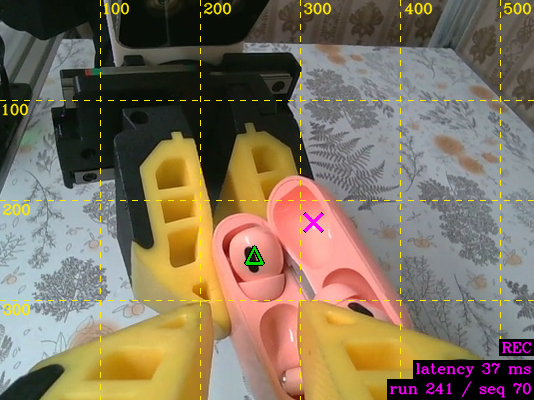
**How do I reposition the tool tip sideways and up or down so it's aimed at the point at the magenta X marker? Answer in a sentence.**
To face the point at the magenta X marker head-on, the hand should translate 17 mm right and 10 mm up.

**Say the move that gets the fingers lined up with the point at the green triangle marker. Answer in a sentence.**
To point right at the point at the green triangle marker, I need to shift 0 mm left and 5 mm up.

